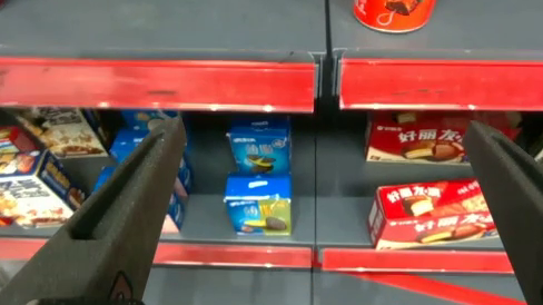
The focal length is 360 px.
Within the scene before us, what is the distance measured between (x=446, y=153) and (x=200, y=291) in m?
0.635

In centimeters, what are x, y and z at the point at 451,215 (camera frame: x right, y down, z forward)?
(25.2, 8.9, 49.3)

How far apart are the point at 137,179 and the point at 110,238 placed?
0.020m

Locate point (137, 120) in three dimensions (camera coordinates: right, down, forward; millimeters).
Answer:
(-235, -56, 661)

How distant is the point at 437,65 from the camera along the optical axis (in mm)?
262

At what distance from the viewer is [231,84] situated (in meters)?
0.290

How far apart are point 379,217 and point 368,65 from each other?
313 millimetres

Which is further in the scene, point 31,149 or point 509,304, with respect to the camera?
point 509,304

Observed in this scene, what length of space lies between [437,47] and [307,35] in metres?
0.102

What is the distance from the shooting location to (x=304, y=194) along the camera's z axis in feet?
2.096

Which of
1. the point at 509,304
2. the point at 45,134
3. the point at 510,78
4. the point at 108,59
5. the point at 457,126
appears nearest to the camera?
the point at 510,78

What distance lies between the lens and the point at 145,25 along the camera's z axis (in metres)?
0.317

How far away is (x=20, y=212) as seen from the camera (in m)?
0.613

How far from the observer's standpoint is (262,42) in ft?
0.947

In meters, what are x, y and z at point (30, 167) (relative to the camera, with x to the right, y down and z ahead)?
(-0.341, 0.021, 0.545)

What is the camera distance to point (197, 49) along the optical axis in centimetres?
29.1

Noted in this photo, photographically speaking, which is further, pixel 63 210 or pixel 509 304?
pixel 509 304

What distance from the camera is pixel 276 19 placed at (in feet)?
1.005

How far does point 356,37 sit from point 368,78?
3.7 centimetres

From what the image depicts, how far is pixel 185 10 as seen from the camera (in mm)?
324

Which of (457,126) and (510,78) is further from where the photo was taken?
(457,126)

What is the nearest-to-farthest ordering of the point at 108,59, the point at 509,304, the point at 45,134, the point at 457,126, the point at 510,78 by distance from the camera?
the point at 510,78, the point at 108,59, the point at 457,126, the point at 45,134, the point at 509,304

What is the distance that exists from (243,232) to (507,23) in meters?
0.455
